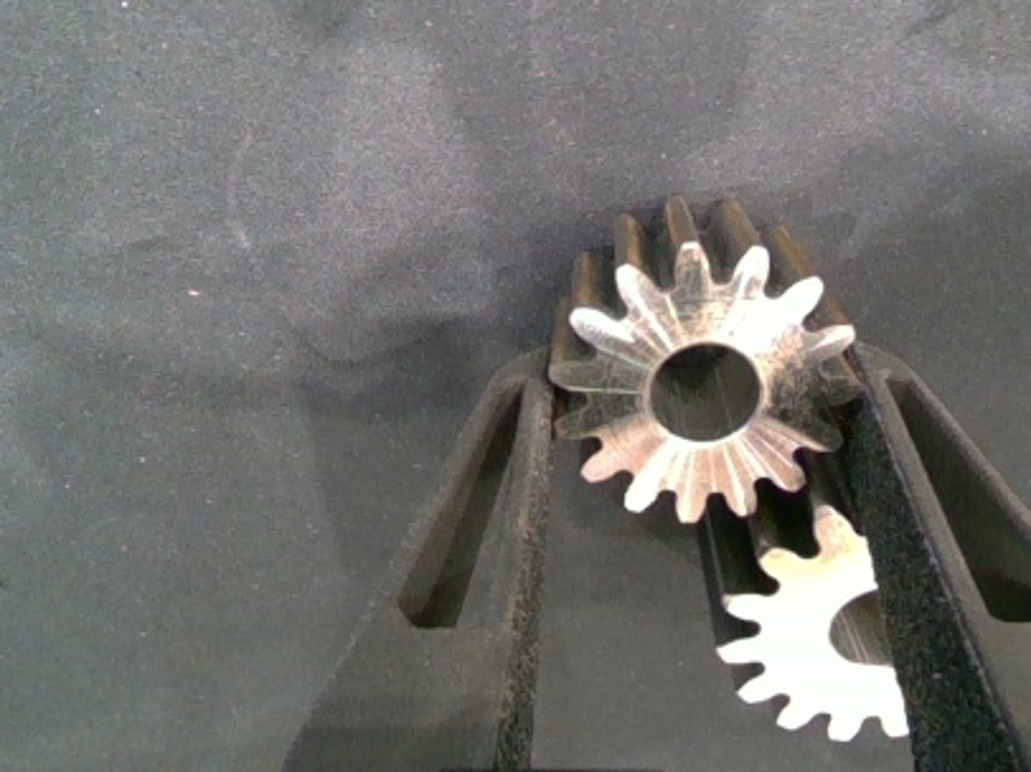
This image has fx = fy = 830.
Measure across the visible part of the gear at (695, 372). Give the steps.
True size ≈ 4.3 cm
Endpoints: (582, 266), (804, 474)
Apparent size = √((804 - 582)² + (474 - 266)²) = 304 px
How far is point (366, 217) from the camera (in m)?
0.124
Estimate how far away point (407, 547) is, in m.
0.084
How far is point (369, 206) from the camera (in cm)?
12.3
